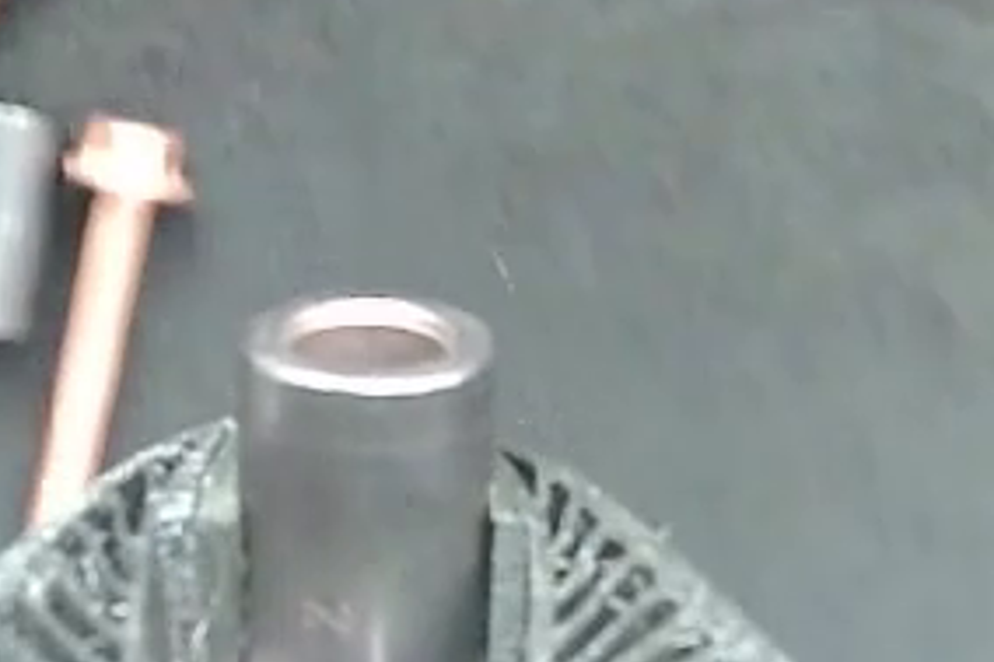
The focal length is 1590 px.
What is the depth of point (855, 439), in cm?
25.4
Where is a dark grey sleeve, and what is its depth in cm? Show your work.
Location: (365, 576)
Edge pixels: (243, 563), (488, 563)
Size in the image = 488 - 243 = 245 px
Real size ≈ 1.8 cm
Depth = focal length · real size / size in the image = 1590 · 1.8 / 245 = 11.7 cm
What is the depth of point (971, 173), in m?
0.25
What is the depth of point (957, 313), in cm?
25.2
